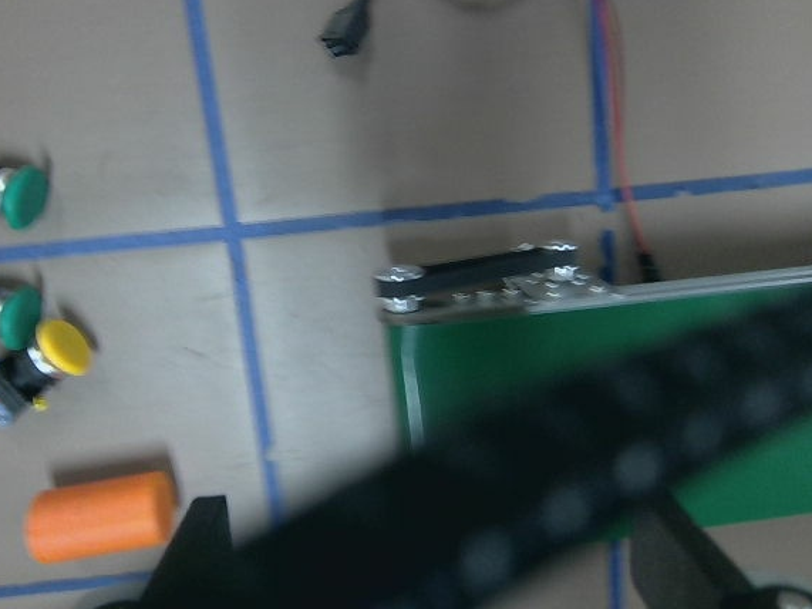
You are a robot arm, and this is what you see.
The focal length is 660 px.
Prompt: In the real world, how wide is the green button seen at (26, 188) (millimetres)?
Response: The green button seen at (26, 188) measures 23 millimetres across.

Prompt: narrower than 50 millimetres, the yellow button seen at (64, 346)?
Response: yes

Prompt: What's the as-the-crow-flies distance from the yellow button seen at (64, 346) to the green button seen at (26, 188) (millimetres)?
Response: In the real scene, the yellow button seen at (64, 346) and the green button seen at (26, 188) are separated by 93 millimetres, point to point.

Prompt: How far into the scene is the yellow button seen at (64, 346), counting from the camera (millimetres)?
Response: The depth of the yellow button seen at (64, 346) is 386 millimetres.

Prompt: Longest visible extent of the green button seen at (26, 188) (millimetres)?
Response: Measured end to end, the green button seen at (26, 188) is approximately 36 millimetres.

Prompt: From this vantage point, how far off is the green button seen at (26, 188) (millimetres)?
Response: The distance from the camera to the green button seen at (26, 188) comes out to 367 millimetres.

